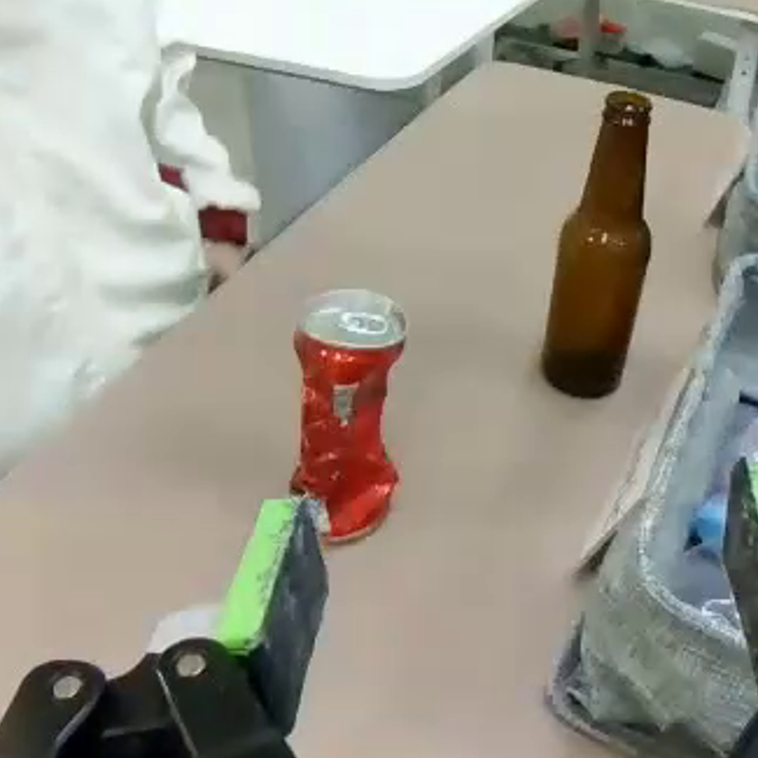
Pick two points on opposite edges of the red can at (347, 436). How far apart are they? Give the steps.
Real span ≈ 13.0 cm
Edges: (346, 540), (350, 290)
Apparent span = √((350 − 346)² + (540 − 290)²) = 250 px
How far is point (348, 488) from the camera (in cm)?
42.0
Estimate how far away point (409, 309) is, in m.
0.60
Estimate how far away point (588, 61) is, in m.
2.81
